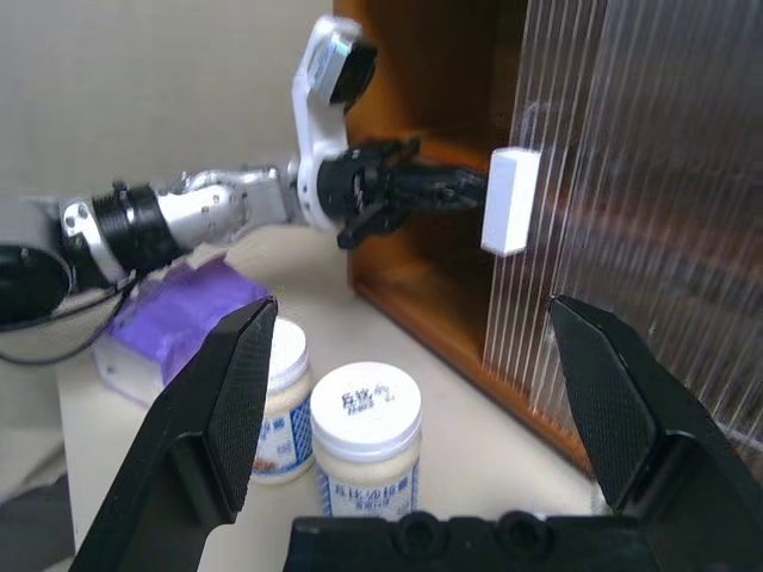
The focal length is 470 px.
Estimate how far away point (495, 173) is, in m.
0.255
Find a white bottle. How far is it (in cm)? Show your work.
Position in the image: (364, 404)
Edges: (314, 441), (420, 441)
Apparent size = 420 - 314 = 106 px
Physical size ~ 5.2 cm
Distance from the camera = focal length * physical size / apparent size = 470 * 5.2 / 106 = 23.1 cm
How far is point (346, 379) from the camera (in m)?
0.244
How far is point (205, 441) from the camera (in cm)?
6.8
